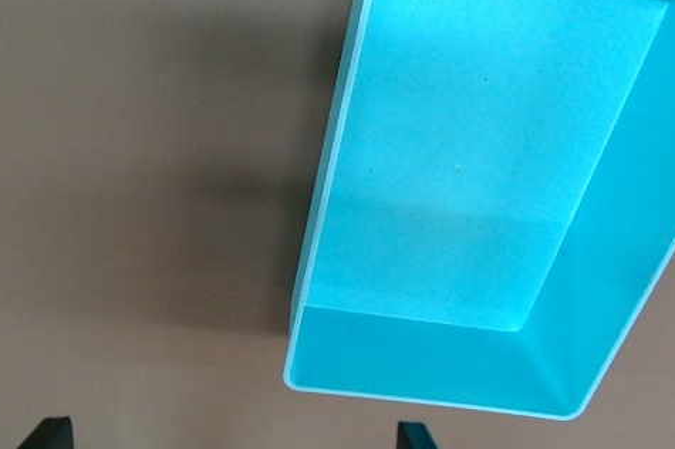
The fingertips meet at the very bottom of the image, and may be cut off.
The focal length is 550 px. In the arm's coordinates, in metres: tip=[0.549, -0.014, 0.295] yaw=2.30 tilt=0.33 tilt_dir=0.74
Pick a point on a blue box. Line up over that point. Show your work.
Blue box: at (526, 141)
Where the gripper would land: (255, 147)
Offset right in the image ≈ 0.212 m
Offset up in the image ≈ 0.003 m
Image right, in the arm's axes = (cos(yaw), sin(yaw)) = (cos(2.30), sin(2.30)) = (-0.666, 0.746)
Image up, in the arm's axes = (-sin(yaw), cos(yaw)) = (-0.746, -0.666)
Move = offset right × image right + offset up × image up = 0.212 × (-0.666, 0.746) + 0.003 × (-0.746, -0.666) = (-0.143, 0.156) m
New position = tip + move = (0.549, -0.014) + (-0.143, 0.156) = (0.406, 0.142) m
Length of the move = √((-0.143)² + 0.156²) = 0.212 m
Lined up before the move (within 0.02 m)? 0.212 ≥ 0.02, so no
